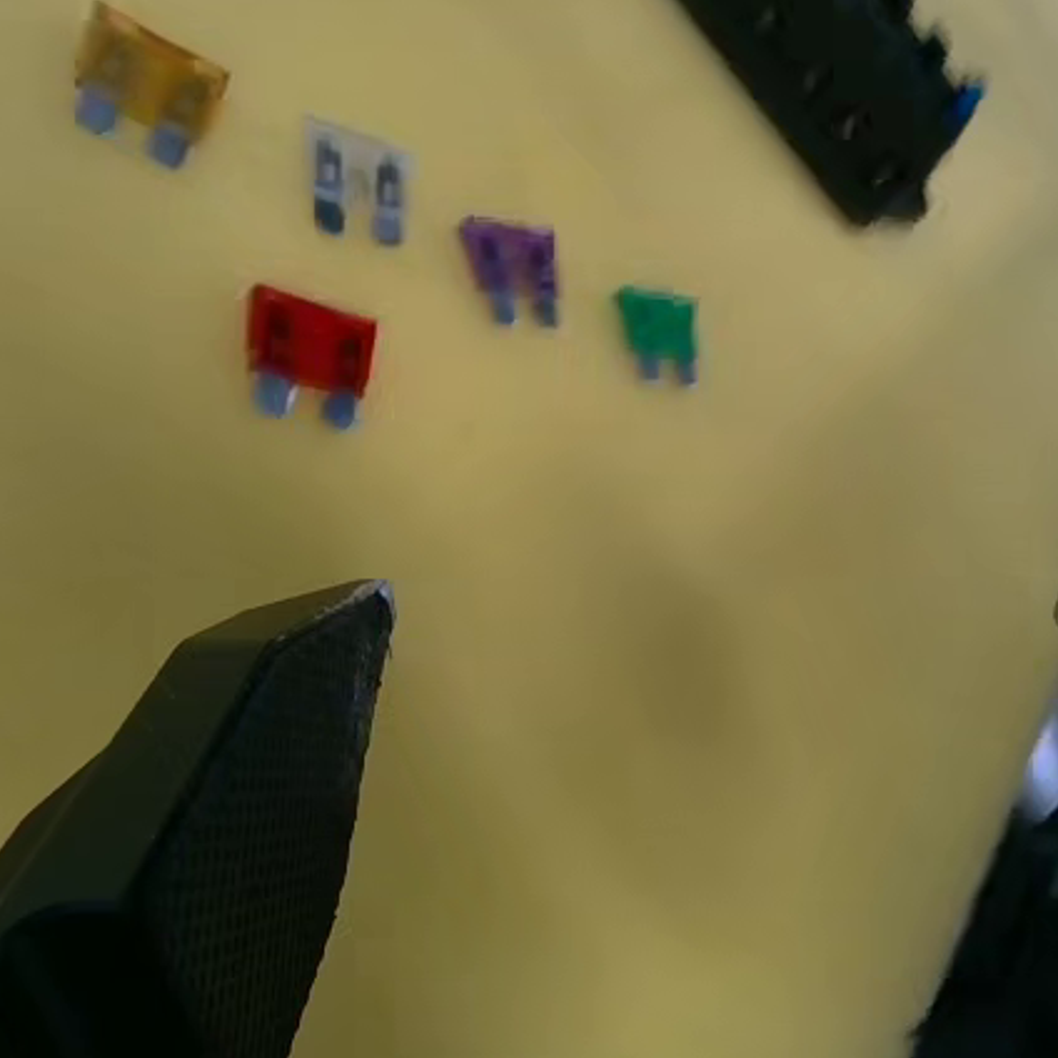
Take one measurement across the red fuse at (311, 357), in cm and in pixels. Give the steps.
True size ≈ 1.8 cm
Edge pixels: (247, 346), (370, 369)
Apparent size = √((370 - 247)² + (369 - 346)²) = 125 px
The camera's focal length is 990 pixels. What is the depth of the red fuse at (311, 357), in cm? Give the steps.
Depth = focal length · true size / apparent size = 990 · 1.8 / 125 = 14.3 cm
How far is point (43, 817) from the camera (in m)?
0.061
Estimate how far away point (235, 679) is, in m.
0.071
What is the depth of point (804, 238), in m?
0.257
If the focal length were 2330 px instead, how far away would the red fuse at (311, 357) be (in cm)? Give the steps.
Depth = focal length · true size / apparent size = 2330 · 1.8 / 125 = 33.6 cm
